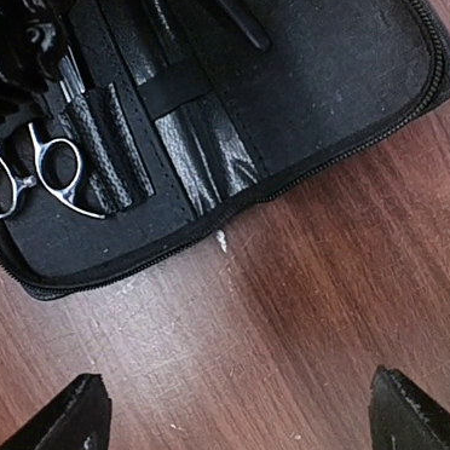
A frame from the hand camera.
Prompt: If you had to move the scissors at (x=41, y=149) by hand to line it up with the gripper, which sideways direction in the image would you move it?
Response: right

Prompt: As seen in the frame, should the scissors be carried up or down to reach the zip case at (x=203, y=47)?
Response: up

Prompt: Which way must the zip case at (x=203, y=47) move to reach the scissors, left or right?
Response: left

